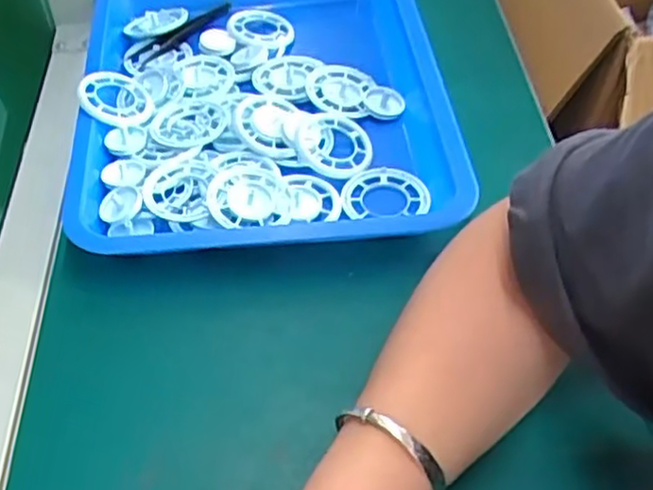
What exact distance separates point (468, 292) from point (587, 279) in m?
0.066

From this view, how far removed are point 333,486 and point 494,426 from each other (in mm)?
93

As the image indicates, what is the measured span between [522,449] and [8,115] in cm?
47.9

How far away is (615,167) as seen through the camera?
31.6 centimetres

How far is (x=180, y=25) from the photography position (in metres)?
0.594

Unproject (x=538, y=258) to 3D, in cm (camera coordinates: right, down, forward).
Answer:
(9.5, 0.7, 34.3)

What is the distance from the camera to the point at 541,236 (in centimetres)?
33.7

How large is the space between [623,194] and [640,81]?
0.340 metres

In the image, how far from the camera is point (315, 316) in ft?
1.475

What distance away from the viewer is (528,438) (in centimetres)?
37.6

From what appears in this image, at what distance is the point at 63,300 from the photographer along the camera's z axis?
41.0 cm

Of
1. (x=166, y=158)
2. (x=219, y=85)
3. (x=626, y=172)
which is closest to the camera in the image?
(x=626, y=172)

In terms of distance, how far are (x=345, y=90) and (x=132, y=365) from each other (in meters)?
0.277

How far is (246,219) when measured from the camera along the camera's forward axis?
461 mm

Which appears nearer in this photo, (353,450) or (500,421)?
(353,450)

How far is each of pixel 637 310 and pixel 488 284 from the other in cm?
8.2

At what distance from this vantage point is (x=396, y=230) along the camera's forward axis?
0.449 meters

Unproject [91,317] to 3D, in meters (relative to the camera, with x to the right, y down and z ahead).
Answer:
(-0.142, 0.044, 0.411)

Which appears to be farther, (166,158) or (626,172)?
(166,158)

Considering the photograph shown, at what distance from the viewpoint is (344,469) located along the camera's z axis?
1.033 feet

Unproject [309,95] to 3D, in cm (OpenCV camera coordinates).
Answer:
(-1.5, -11.1, 54.9)

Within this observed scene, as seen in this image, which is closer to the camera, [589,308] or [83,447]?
[589,308]

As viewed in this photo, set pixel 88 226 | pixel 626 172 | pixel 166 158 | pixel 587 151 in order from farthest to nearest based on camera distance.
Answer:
1. pixel 166 158
2. pixel 88 226
3. pixel 587 151
4. pixel 626 172
